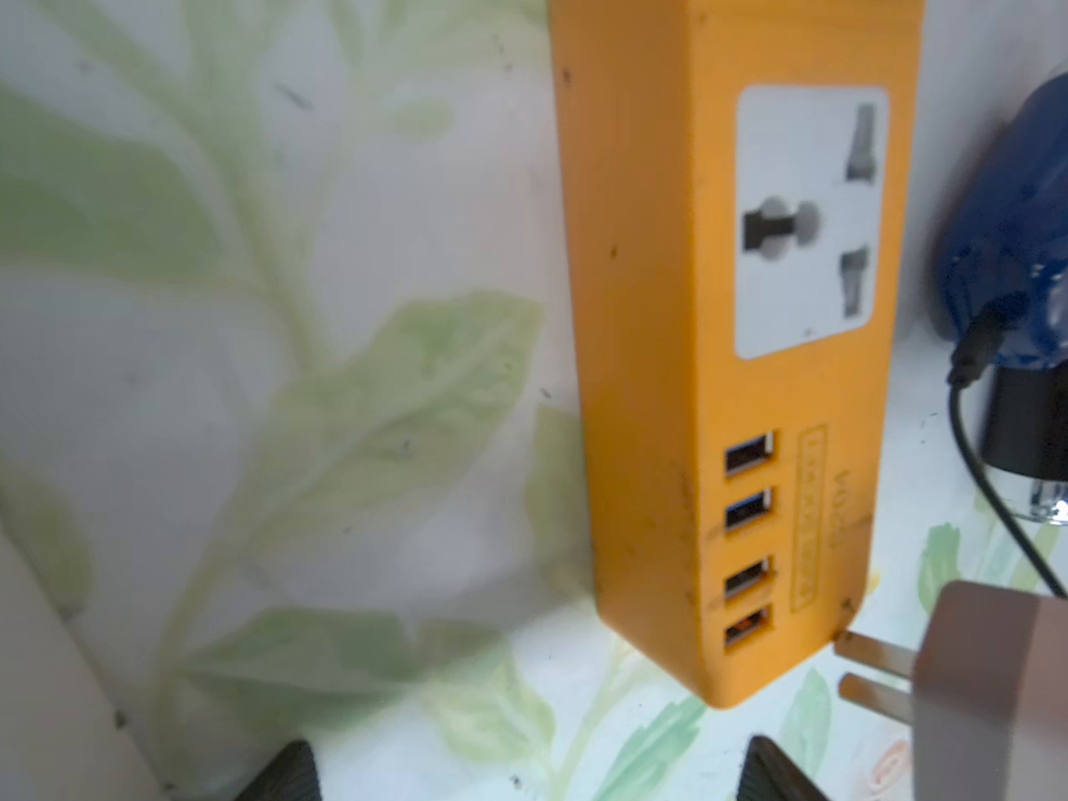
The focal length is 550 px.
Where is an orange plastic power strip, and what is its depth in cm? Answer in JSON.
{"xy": [734, 99], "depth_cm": 7.3}
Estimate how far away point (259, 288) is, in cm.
7.7
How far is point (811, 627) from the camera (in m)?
0.111
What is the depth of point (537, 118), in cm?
9.1
